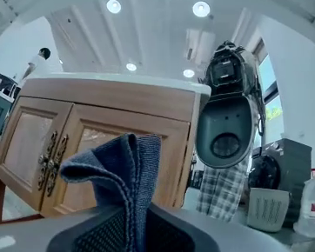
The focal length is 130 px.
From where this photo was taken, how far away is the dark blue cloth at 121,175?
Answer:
Approximately 0.10m.
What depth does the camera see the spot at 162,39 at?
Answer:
Roughly 5.44m from the viewpoint.
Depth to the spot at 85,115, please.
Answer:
0.27m from the camera.
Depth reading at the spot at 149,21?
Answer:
Depth: 4.69m.
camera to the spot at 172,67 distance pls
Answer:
Roughly 6.84m.
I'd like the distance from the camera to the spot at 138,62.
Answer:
Somewhere near 7.04m.
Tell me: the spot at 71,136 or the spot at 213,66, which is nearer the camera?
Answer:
The spot at 71,136 is nearer.
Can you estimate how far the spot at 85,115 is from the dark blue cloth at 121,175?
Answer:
My estimate is 0.23m.
